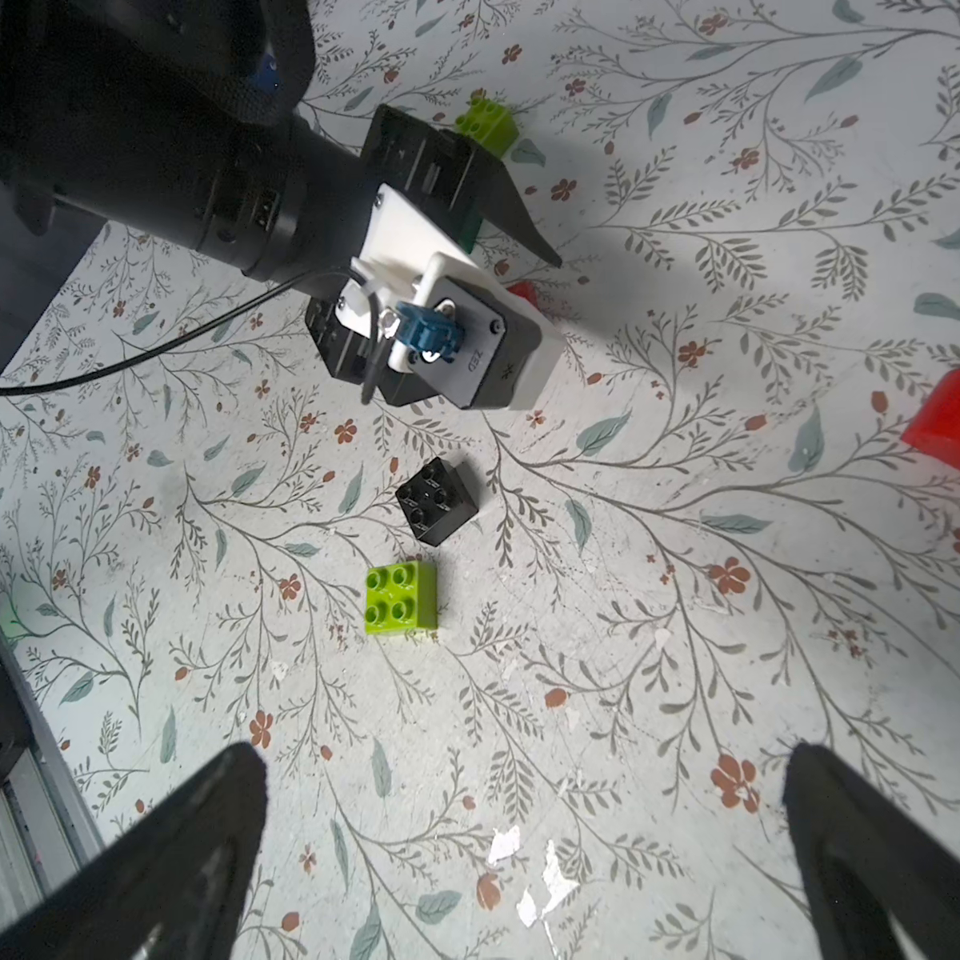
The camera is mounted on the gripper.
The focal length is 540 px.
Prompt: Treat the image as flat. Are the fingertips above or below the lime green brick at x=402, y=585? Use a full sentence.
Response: In the image, the fingertips are below the lime green brick at x=402, y=585.

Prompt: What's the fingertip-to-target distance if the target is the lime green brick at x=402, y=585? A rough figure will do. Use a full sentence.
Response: The lime green brick at x=402, y=585 is located 7 in from the end effector's fingertips.

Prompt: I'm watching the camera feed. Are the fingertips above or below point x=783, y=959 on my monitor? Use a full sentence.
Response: In the 2D image, the fingertips are above point x=783, y=959.

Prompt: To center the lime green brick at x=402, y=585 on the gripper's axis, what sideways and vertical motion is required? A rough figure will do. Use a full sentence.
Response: To center the lime green brick at x=402, y=585 on the tool axis, the gripper moves 3 in left and 3 in down.

